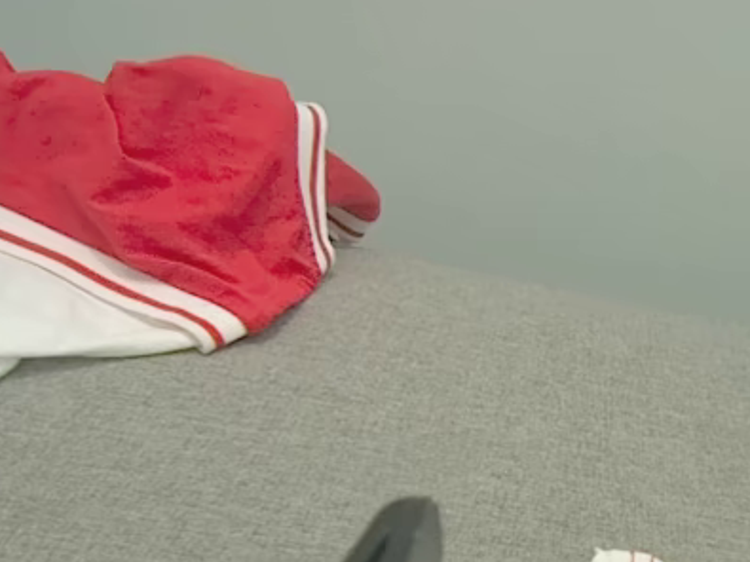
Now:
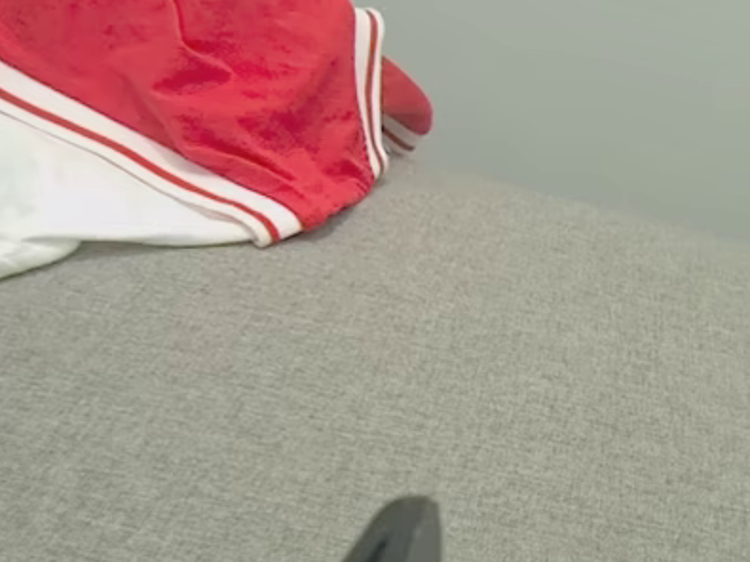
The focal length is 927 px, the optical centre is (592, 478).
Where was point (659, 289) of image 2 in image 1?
[609, 374]
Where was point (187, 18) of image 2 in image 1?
[125, 126]
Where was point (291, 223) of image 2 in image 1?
[235, 327]
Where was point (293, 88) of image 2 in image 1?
[235, 191]
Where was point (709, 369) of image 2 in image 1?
[659, 456]
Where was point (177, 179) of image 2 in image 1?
[120, 287]
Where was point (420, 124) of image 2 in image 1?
[368, 212]
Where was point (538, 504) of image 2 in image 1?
out of view
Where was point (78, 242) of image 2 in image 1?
[18, 359]
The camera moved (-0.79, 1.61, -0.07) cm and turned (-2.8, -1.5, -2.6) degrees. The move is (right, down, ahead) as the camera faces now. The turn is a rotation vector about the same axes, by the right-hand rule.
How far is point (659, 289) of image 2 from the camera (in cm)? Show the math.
Same point in image 1: (609, 374)
Lens distortion: small
With the camera's turn undone = (609, 374) rotated by (2.8, 1.5, 2.6) degrees = (639, 329)
Shift in y = 329 - 289 = 40 px
Pixels from centre = 329 - 478 = -149 px
Depth = (focal length × move down - pixels from centre × move ahead) / shift = (927 × 1.61 - (-149) × (-0.07)) / 40 = (1492.47 - 10.43) / 40 = 1482.04 / 40 = 37.1 cm
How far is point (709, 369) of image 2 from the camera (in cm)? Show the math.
Same point in image 1: (659, 456)
Lens distortion: small
With the camera's turn undone = (659, 456) rotated by (2.8, 1.5, 2.6) degrees = (686, 414)
Shift in y = 414 - 369 = 45 px
Pixels from centre = 414 - 478 = -64 px
Depth = (focal length × move down - pixels from centre × move ahead) / shift = (927 × 1.61 - (-64) × (-0.07)) / 45 = (1492.47 - 4.48) / 45 = 1487.99 / 45 = 33.1 cm
